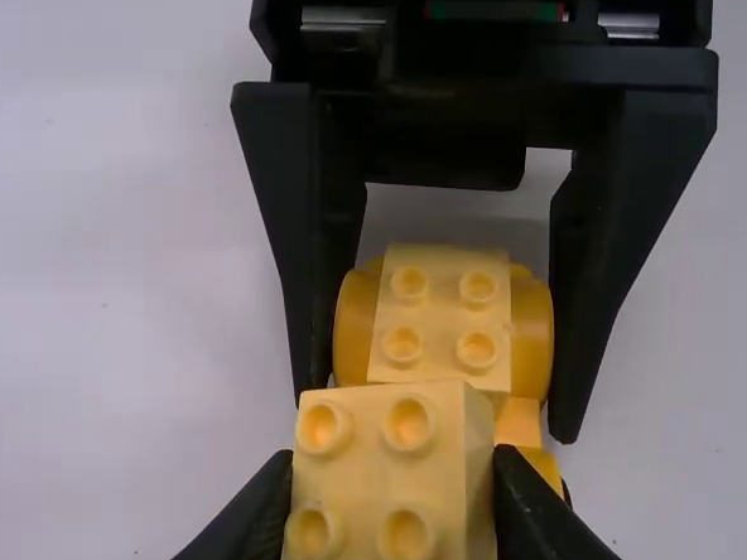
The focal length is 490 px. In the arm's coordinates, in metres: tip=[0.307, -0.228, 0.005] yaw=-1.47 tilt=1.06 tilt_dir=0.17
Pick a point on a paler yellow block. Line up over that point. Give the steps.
Paler yellow block: at (391, 515)
Going straight down, the gripper lands at: (398, 474)
Gap right in the picture ≈ 0.001 m
Gap up in the picture ≈ -0.010 m
Picture right, in the arm's axes = (cos(yaw), sin(yaw)) = (cos(-1.47), sin(-1.47)) = (0.101, -0.995)
Picture up, in the arm's axes = (-sin(yaw), cos(yaw)) = (0.995, 0.101)
Move = gap right × picture right + gap up × picture up = 0.001 × (0.101, -0.995) + (-0.010) × (0.995, 0.101) = (-0.010, -0.002) m
Goal = tip + move = (0.307, -0.228) + (-0.010, -0.002) = (0.297, -0.230) m
Distance to move = √((-0.010)² + (-0.002)²) = 0.010 m
Lined up to begin with (within 0.02 m)? 0.010 < 0.02, so yes
